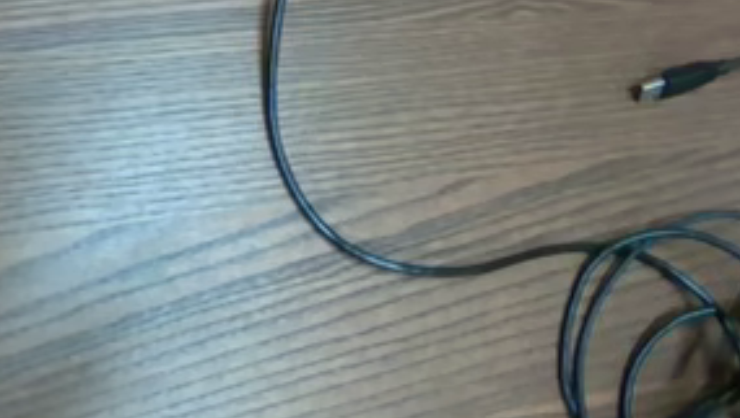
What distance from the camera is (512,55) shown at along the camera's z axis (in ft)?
1.49

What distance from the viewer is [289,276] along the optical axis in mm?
398

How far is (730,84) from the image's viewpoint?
50.6 cm

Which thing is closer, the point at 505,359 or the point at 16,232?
the point at 16,232

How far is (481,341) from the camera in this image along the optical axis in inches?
17.11

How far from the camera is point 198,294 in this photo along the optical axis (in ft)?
1.25

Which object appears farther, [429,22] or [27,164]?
[429,22]

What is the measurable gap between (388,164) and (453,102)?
0.158ft

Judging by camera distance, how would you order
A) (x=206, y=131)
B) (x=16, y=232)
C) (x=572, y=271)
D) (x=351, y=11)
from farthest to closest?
(x=572, y=271) > (x=351, y=11) > (x=206, y=131) > (x=16, y=232)

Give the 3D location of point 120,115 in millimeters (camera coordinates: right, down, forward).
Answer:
(-113, -42, 373)

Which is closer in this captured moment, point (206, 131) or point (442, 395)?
point (206, 131)

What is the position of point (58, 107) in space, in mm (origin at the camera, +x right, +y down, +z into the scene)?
(-138, -45, 363)

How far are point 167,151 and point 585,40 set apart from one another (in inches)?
9.10

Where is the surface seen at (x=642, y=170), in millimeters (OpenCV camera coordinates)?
(143, -20, 479)

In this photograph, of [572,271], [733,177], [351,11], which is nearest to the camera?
[351,11]

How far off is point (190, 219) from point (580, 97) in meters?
0.22

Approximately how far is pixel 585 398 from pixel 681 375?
6.1 cm

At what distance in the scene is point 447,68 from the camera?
43.9 centimetres

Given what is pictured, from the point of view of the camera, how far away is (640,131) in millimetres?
480

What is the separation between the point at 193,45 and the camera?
38.9 cm

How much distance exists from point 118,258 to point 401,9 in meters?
0.19

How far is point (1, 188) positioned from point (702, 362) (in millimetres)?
376

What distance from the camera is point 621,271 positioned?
18.42 inches
